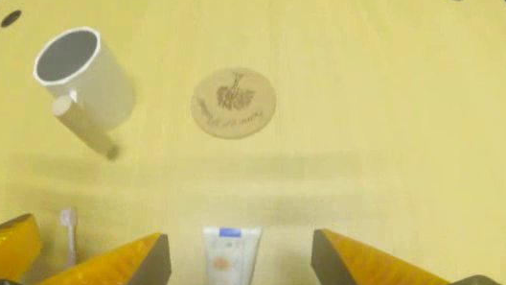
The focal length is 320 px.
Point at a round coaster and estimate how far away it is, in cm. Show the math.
Position in the image: (233, 96)
Endpoints: (191, 103), (274, 103)
Size in the image = 274 - 191 = 83 px
Real size ≈ 5.8 cm
Depth = focal length · real size / size in the image = 320 · 5.8 / 83 = 22.4 cm
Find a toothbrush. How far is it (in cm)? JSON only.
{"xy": [71, 213], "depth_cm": 19.9}
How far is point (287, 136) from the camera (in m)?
0.199
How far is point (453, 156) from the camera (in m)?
0.171
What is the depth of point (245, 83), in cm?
22.3
